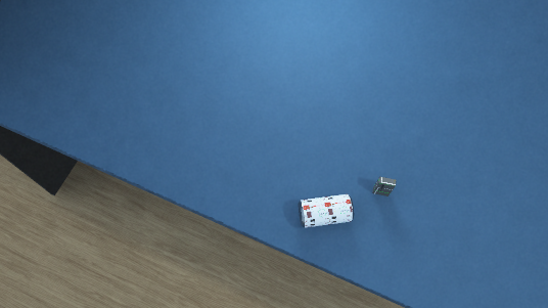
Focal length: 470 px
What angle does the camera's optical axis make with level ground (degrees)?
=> 65 degrees
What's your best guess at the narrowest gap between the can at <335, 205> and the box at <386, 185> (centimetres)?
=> 6.8cm
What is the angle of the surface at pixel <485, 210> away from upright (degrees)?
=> 90 degrees
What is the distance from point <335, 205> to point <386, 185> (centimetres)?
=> 13.2cm
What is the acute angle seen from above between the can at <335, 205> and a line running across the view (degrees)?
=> 8 degrees
